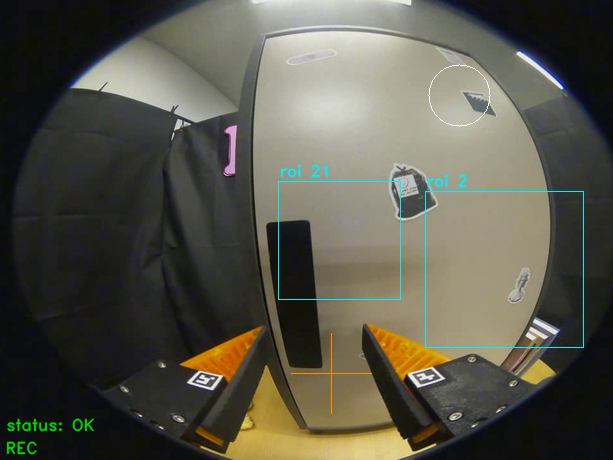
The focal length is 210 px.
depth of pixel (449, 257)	151 mm
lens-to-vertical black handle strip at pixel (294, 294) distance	165 mm
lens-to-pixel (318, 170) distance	163 mm
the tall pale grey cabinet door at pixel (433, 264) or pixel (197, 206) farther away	Pixel (197, 206)
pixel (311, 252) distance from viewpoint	163 mm
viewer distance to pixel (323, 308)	164 mm
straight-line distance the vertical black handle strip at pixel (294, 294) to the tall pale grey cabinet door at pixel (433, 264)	122 mm
